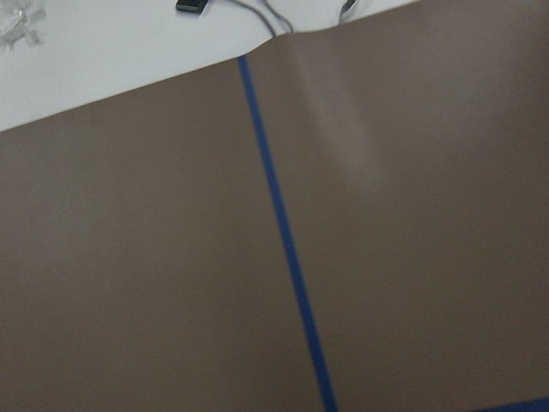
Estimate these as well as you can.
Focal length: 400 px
Input: Find the distance between pixel (x=27, y=215) and pixel (x=533, y=63). Measure in metres. No need to be exact.
Output: 0.53 m
Input: In terms of depth, which comes first from the camera: pixel (x=299, y=324) or pixel (x=27, y=215)?
Output: pixel (x=299, y=324)
Input: how far away is pixel (x=533, y=63) from the camera in this shot
Measure in metres. No need to be exact.
Output: 0.36 m
Input: Give me the range from the camera to pixel (x=238, y=122). Measure in metres. No need to be exact.
Output: 0.41 m
Input: Need depth of pixel (x=222, y=305) from the camera. Measure in metres. No need to be exact.
Output: 0.36 m
